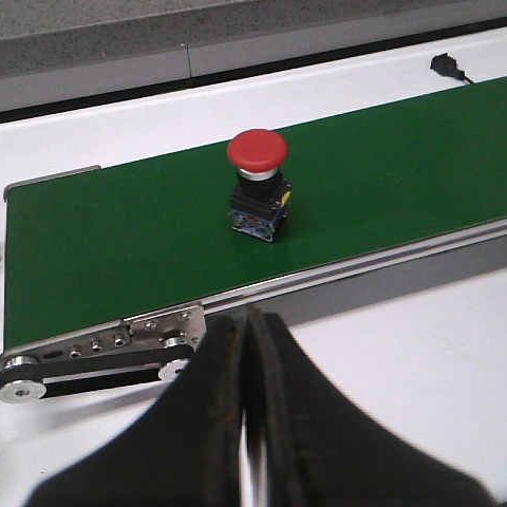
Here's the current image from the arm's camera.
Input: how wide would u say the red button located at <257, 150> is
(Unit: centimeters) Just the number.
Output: 3.7
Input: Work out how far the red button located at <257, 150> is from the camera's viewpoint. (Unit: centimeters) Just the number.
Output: 31.8
